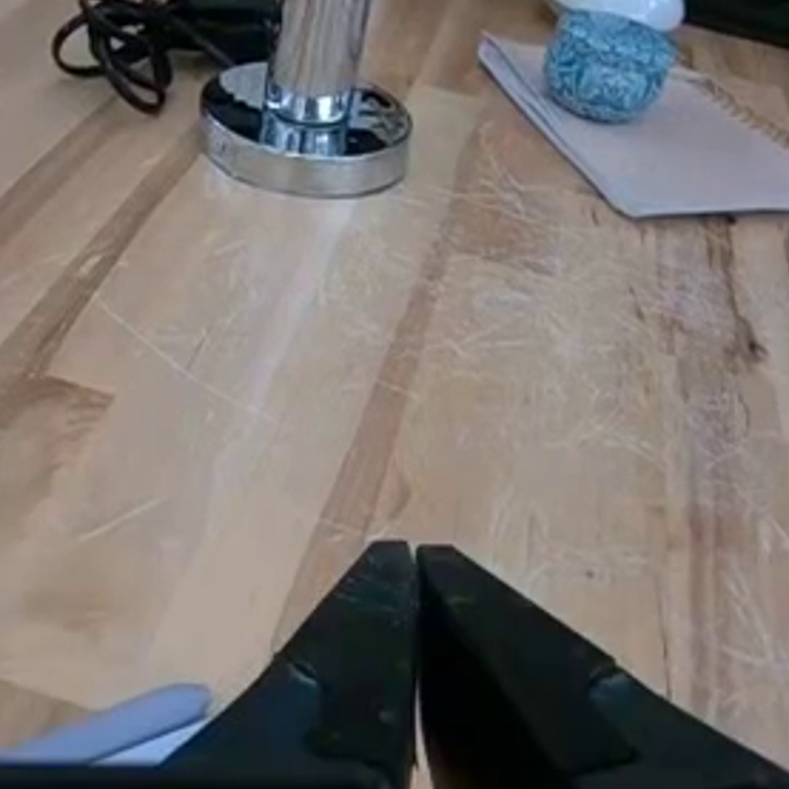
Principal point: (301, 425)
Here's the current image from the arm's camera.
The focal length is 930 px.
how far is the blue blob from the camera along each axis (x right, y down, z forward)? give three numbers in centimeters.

(15.4, -18.8, 46.1)

